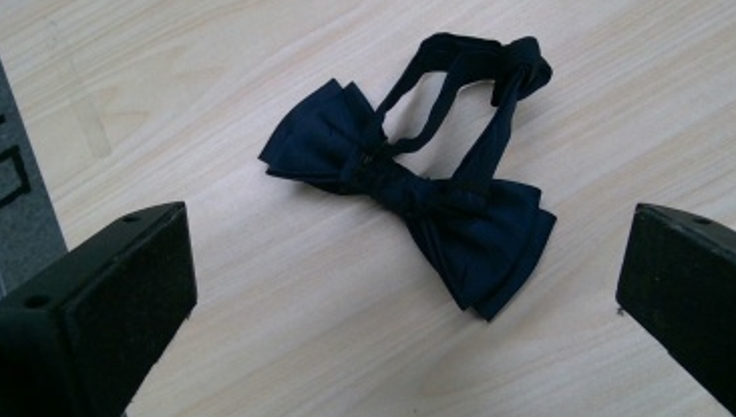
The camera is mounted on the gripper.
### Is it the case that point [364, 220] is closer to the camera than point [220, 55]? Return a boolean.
True

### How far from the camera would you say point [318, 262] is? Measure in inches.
About 7.2 inches.

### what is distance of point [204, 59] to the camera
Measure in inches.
About 8.3 inches.

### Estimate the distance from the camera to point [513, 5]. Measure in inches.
About 7.6 inches.

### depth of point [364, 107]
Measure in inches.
About 7.2 inches.

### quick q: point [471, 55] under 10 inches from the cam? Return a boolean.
True

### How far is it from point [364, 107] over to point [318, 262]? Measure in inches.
About 2.7 inches.

